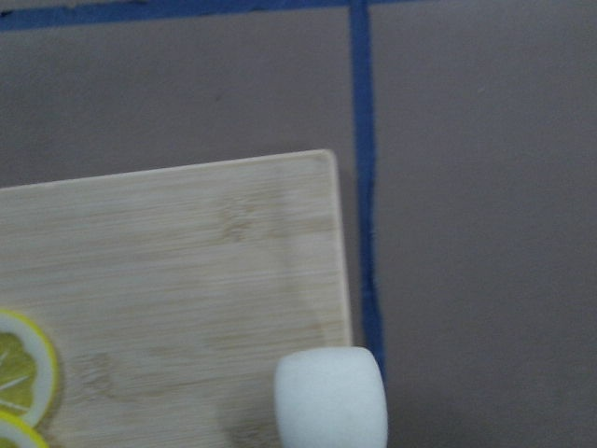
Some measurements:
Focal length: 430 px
For this image, determine the depth of the surface at <547, 235>. Use millimetres.

Its depth is about 198 mm.

Quick check: how far is the surface at <72, 253> from the surface at <547, 235> in millimetres?

Just about 208 mm.

What's the distance to the surface at <566, 267> from the camera position in millimetres?

197 mm from the camera.

